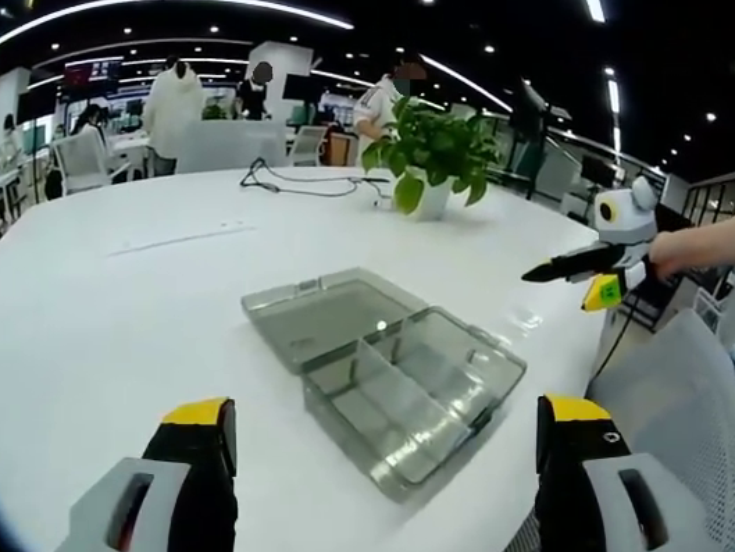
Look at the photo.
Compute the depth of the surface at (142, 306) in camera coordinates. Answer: 26.8 centimeters.
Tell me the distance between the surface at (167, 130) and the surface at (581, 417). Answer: 237.9 centimeters.
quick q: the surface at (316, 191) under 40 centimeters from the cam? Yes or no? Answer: No.
